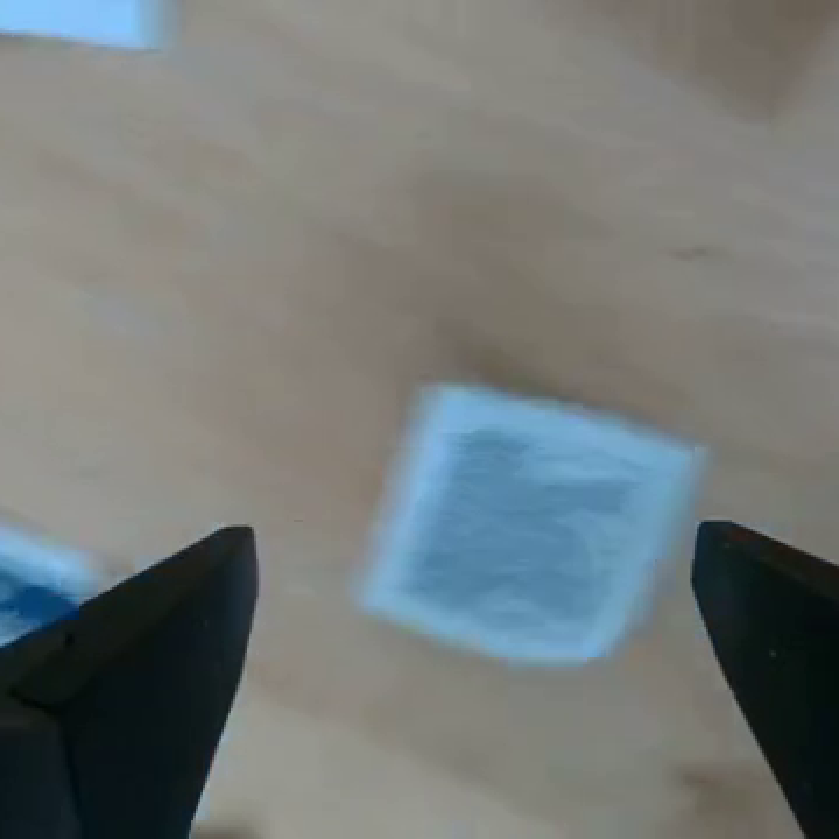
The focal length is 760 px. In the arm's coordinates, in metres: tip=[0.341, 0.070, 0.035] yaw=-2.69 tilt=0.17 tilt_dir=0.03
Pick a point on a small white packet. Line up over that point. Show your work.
Small white packet: pixel (544, 490)
Going straight down, the gripper lands at: (487, 460)
Error right in the picture ~ 0.012 m
Error up in the picture ~ -0.006 m
Picture right, in the arm's axes = (cos(yaw), sin(yaw)) = (cos(-2.69), sin(-2.69)) = (-0.900, -0.436)
Picture up, in the arm's axes = (-sin(yaw), cos(yaw)) = (0.436, -0.900)
Move = error right * picture right + error up * picture up = 0.012 * (-0.900, -0.436) + (-0.006) * (0.436, -0.900) = (-0.013, 0.000) m
New position = tip + move = (0.341, 0.070) + (-0.013, 0.000) = (0.328, 0.070) m
Distance to move = sqrt((-0.013)**2 + 0.000**2) = 0.013 m
Lined up to begin with (within 0.02 m)? 0.013 < 0.02, so yes
